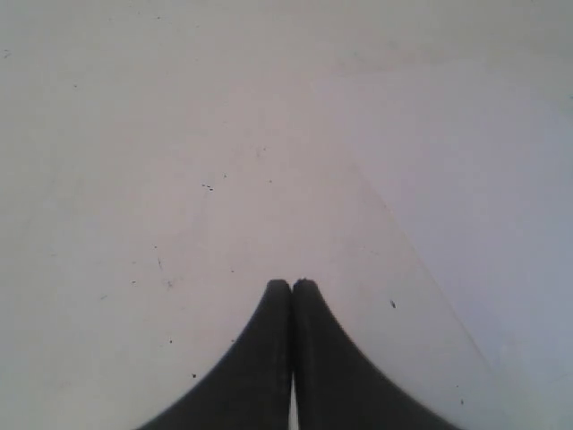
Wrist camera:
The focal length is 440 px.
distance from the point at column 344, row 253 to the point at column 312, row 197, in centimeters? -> Approx. 5.1 centimeters.
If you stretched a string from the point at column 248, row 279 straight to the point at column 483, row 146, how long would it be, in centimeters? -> Approx. 23.0 centimeters.
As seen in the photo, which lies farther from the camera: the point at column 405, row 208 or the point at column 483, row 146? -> The point at column 483, row 146.
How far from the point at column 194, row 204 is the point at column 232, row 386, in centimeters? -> Approx. 23.5 centimeters.
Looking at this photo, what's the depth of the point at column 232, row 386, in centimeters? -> Approx. 7.0 centimeters.
